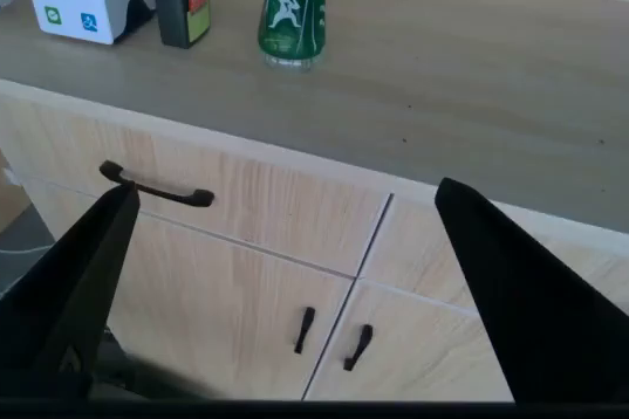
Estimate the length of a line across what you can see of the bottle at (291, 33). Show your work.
Real size ~ 6.7 cm
Edges: (258, 33), (325, 33)
Size in pixels = 325 - 258 = 67 px
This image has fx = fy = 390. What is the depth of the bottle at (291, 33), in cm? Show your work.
Distance from the camera = focal length * real size / size in pixels = 390 * 6.7 / 67 = 39.0 cm
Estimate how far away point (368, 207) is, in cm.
33.3
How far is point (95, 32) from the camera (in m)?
0.393
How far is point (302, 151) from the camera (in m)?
0.324
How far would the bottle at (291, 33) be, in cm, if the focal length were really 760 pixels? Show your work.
Distance from the camera = focal length * real size / size in pixels = 760 * 6.7 / 67 = 76.0 cm
